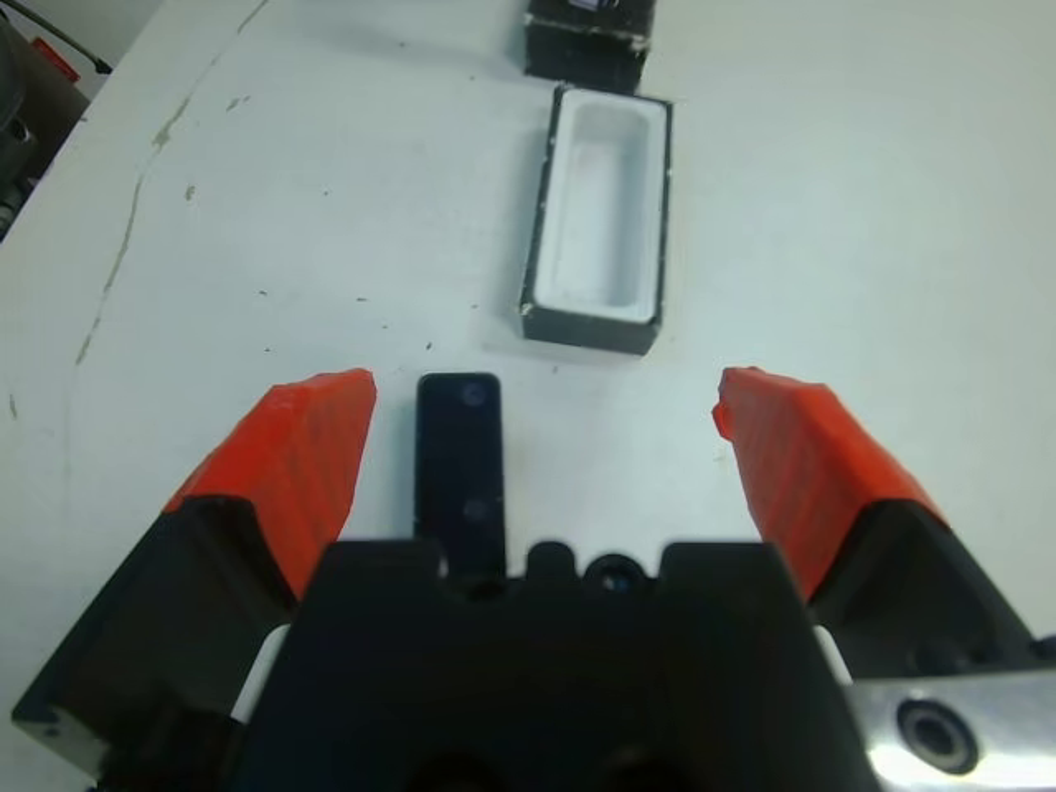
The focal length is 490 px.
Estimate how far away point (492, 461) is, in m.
0.15
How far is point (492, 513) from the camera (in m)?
0.15
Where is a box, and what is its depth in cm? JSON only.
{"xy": [540, 213], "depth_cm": 18.0}
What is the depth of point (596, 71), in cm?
22.1
